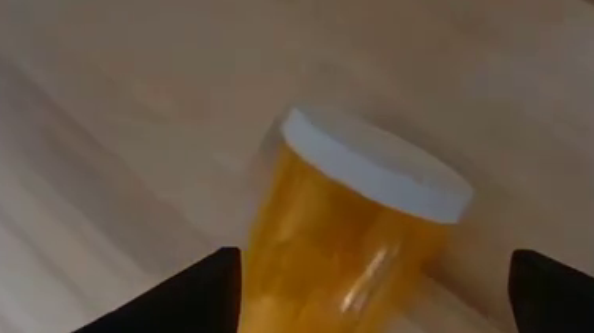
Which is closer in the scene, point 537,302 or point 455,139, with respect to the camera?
point 537,302

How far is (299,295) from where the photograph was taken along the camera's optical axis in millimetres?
124

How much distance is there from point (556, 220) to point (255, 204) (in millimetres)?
85

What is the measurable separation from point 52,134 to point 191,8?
0.070m

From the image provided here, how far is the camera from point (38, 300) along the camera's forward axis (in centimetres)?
19.5

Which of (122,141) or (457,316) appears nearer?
(457,316)

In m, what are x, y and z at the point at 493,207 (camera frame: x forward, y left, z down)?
(0.129, -0.051, 0.011)

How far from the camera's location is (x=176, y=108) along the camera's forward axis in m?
0.167

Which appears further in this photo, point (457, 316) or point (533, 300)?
point (457, 316)

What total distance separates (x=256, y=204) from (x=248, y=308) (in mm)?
37

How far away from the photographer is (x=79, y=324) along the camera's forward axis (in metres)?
0.188

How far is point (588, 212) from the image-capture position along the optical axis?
0.120 meters

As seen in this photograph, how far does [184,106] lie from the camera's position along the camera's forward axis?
0.166 meters

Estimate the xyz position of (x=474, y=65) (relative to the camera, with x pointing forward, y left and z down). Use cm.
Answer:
(13.0, -4.6, -2.6)

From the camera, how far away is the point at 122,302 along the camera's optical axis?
7.08 inches

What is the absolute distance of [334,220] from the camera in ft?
0.385

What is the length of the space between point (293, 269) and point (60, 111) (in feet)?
0.368

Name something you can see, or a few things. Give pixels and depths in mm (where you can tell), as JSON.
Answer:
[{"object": "orange medicine bottle", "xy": [335, 284], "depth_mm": 122}, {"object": "white cap", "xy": [375, 168]}]
